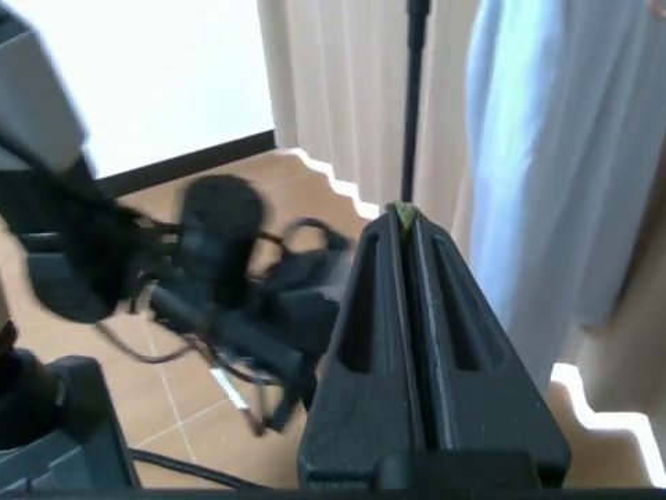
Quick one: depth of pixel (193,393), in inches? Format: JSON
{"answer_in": 44.8}
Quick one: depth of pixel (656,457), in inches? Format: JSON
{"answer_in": 32.8}
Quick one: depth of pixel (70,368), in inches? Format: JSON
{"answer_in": 21.3}
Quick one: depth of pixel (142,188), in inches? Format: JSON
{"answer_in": 82.0}
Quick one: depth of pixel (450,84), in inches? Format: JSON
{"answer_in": 34.5}
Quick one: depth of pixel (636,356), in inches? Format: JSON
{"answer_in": 31.0}
